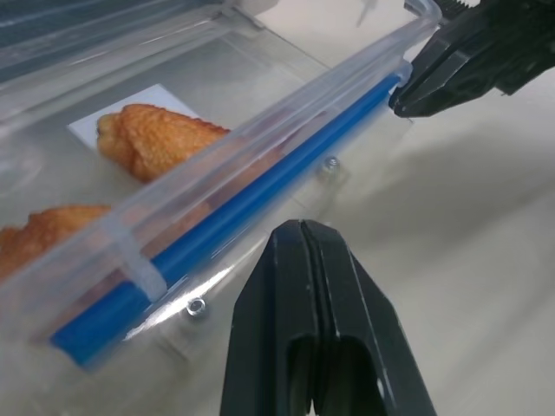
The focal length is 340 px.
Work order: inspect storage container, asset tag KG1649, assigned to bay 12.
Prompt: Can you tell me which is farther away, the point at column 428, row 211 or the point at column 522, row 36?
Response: the point at column 428, row 211

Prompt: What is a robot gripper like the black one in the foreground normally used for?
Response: It is used for grasping and moving objects.

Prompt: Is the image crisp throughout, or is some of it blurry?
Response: Some of it is blurry

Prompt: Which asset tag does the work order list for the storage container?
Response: KG1649

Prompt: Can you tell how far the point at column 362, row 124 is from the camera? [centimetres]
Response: It's 14.0 cm away.

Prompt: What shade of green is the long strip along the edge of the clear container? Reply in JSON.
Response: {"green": false, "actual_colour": "blue"}

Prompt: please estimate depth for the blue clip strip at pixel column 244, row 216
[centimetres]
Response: It's roughly 10.1 cm from the lens.

